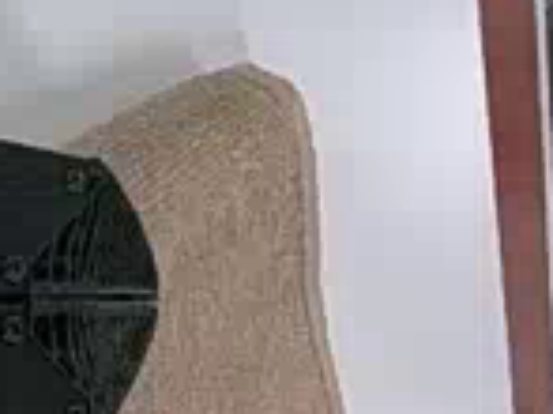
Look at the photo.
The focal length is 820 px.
From the viewpoint of this photo, the spot at pixel <363, 344> is 36.1 cm away.
The distance between the lens and the spot at pixel <276, 20> is 30.2 cm.
The 3D distance between the spot at pixel <280, 43> and the spot at pixel <528, 43> comes to 278.9 cm.
The distance from the camera to the spot at pixel <351, 269> is 35.2 cm.
The depth of the spot at pixel <532, 348> is 320.6 cm.
When the spot at pixel <430, 39> and the spot at pixel <528, 43> are compared by camera distance, the farther is the spot at pixel <528, 43>.
As the crow flies, the spot at pixel <276, 20> to the spot at pixel <430, 39> is 11.8 cm.
The spot at pixel <280, 43> is at a depth of 30.4 cm.
